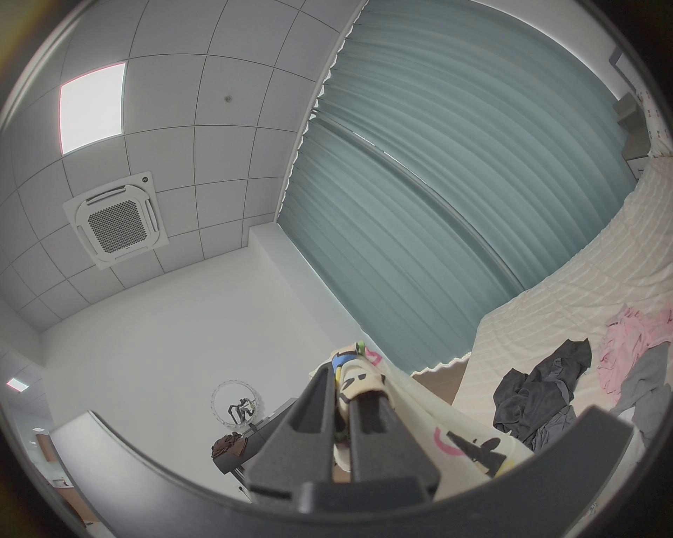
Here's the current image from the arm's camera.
The z-distance from the camera to the surface at (341,376) is 0.08 m.
The z-distance from the camera to the surface at (240,129) is 1.34 m.
The z-distance from the camera to the surface at (368,242) is 1.74 m.
The z-distance from the camera to the surface at (196,287) is 2.01 m.
